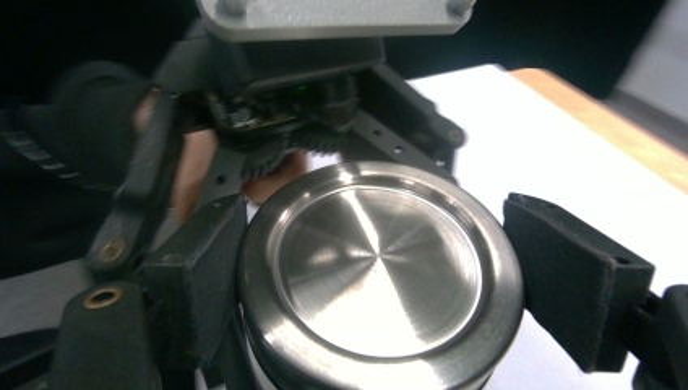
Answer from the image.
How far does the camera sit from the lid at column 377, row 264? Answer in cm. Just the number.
7.9
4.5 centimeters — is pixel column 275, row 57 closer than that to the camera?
No
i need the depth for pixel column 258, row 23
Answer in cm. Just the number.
6.7
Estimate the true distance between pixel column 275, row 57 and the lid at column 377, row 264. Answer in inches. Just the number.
2.2
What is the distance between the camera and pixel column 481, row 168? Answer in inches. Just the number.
16.2
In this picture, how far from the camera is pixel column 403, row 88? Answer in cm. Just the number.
13.3
